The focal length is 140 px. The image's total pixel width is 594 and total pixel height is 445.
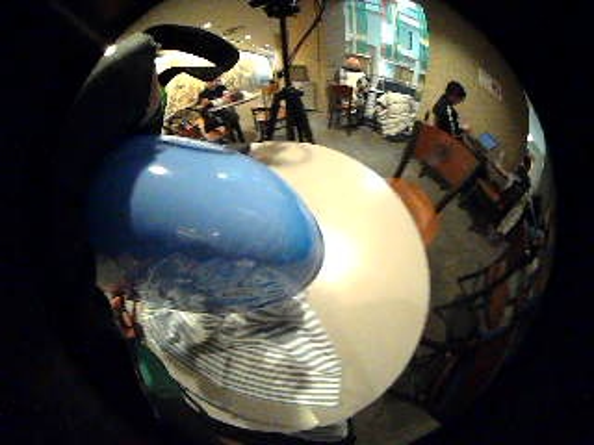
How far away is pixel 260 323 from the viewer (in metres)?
0.120

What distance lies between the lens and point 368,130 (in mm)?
2372

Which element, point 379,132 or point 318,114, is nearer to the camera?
point 379,132

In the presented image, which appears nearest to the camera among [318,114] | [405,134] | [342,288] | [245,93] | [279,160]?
[342,288]

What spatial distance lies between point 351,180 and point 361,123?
10.253 feet

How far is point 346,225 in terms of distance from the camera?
25.4 cm

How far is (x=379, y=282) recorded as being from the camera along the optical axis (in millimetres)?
186

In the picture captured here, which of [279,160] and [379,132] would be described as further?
[379,132]

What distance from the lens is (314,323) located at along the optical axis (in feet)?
0.431

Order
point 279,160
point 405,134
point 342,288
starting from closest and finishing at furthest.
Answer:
point 342,288
point 279,160
point 405,134

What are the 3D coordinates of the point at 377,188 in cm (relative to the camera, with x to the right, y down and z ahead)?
(18.2, -6.3, 30.7)

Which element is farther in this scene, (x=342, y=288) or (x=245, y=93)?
(x=245, y=93)

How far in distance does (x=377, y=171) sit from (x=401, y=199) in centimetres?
110.3

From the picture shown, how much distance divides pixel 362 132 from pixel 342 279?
9.571 feet

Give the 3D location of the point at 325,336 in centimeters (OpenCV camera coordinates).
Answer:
(2.8, 14.4, 12.8)

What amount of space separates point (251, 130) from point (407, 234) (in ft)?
9.640

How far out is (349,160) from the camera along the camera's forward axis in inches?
15.02

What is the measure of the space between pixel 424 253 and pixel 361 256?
13.0 centimetres

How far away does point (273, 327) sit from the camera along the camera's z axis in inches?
4.89

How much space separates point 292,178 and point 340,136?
2363mm

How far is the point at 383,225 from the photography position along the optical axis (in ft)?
0.806

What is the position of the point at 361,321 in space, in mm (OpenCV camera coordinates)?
(84, 151, 155)

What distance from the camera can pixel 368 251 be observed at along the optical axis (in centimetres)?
21.9
